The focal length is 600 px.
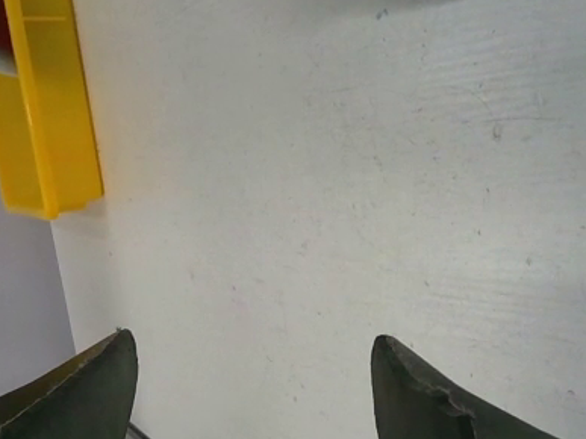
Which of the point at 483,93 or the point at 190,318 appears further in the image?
the point at 190,318

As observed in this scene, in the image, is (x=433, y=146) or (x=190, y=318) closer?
(x=433, y=146)

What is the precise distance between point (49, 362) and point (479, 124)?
83.4 centimetres

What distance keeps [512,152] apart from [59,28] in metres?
0.491

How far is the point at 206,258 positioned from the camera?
44.1 centimetres

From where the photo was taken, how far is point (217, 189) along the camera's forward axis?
1.342 feet

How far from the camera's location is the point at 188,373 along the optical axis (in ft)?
1.670

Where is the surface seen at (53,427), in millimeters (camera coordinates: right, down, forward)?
(-39, 33, 91)

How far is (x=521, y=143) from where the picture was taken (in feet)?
0.707

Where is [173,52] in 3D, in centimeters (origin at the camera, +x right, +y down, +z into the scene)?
(-8.5, -11.7, 42.9)

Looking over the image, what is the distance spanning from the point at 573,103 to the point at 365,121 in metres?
0.100

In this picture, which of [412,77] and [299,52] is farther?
[299,52]

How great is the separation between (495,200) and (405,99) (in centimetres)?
6.1

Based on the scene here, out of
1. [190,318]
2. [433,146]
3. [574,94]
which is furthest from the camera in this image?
[190,318]

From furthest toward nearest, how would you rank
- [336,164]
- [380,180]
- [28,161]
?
[28,161] > [336,164] > [380,180]

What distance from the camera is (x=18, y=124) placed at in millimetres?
762

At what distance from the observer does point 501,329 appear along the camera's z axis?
0.766ft

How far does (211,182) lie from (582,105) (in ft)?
0.867

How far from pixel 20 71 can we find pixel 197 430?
36.5cm

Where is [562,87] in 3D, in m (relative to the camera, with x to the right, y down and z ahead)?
(0.088, -0.043, 0.201)

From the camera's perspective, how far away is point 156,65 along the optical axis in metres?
0.457

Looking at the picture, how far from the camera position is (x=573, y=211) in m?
0.204

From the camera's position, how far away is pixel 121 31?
49.9cm
